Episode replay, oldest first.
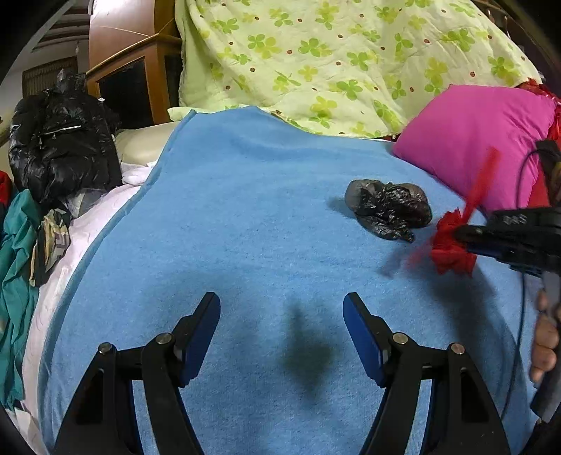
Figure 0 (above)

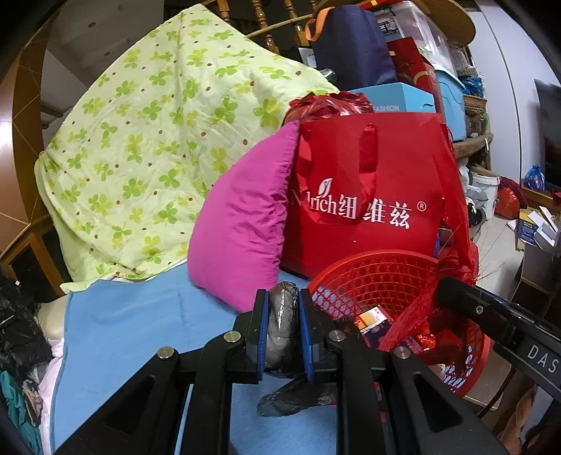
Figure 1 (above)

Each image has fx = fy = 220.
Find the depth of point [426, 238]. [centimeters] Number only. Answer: 26.0
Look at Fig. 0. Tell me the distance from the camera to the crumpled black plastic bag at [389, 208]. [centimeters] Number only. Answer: 21.9
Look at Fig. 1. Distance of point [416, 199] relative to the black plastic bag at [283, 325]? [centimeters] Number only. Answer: 26.3
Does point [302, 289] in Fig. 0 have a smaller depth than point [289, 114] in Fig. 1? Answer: yep
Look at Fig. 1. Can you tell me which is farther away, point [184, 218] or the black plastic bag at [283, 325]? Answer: point [184, 218]
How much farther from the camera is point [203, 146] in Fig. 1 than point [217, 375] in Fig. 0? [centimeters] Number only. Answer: 60.0
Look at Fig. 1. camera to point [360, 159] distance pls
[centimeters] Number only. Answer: 28.9
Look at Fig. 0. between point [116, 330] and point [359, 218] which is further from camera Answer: point [359, 218]
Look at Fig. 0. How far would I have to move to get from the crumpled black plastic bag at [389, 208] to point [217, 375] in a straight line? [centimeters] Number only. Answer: 23.3
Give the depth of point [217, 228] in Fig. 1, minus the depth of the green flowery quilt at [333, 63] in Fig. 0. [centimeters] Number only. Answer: -20.1
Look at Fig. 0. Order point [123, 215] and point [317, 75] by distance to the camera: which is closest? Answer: point [123, 215]
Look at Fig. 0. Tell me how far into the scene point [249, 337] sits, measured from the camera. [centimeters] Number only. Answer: 15.4
